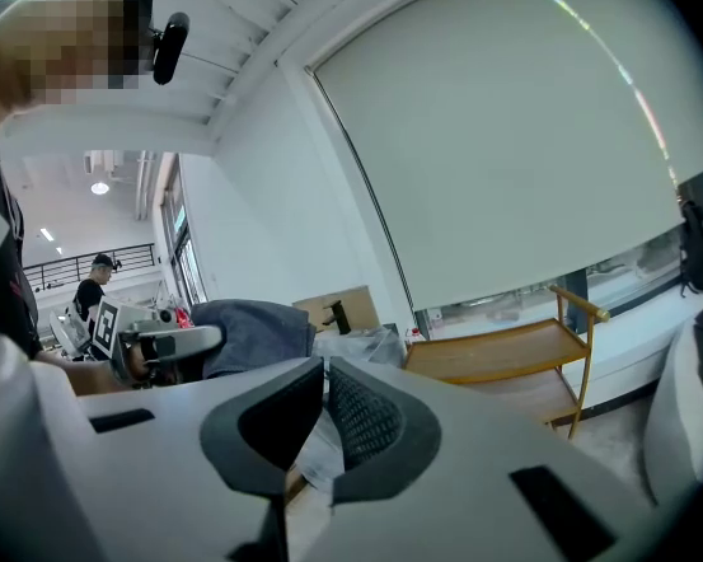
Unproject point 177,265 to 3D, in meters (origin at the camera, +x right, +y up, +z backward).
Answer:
(-4.586, 0.350, -3.879)

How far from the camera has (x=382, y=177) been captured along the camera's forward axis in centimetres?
100.4

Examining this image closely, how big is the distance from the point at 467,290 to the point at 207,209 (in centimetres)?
256.7

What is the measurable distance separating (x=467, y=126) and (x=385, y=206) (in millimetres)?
604

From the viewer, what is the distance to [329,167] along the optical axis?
2.948 feet

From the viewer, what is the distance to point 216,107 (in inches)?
45.08

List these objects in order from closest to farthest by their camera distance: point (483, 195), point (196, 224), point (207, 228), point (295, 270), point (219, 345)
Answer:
point (219, 345) → point (483, 195) → point (295, 270) → point (207, 228) → point (196, 224)

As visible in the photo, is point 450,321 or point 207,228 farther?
point 207,228

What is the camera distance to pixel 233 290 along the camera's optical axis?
177.4 cm

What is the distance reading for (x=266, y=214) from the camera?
125.0cm

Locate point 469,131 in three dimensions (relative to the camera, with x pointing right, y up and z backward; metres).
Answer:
(0.603, 0.710, -0.718)

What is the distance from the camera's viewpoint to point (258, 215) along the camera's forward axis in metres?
1.298

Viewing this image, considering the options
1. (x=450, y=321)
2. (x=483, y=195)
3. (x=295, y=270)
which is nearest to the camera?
(x=483, y=195)

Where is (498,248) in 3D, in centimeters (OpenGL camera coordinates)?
(70.8, 14.2, -80.6)

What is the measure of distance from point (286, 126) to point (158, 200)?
649.9 cm

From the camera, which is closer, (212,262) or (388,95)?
(388,95)

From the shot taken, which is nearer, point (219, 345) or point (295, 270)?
point (219, 345)

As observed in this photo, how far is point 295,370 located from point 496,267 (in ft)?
3.426

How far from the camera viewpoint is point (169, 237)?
404.2cm

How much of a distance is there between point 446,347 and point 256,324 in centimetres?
83.5

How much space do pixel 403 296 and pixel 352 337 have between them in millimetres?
385

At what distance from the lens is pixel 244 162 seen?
49.60 inches

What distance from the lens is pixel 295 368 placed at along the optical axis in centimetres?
9.4
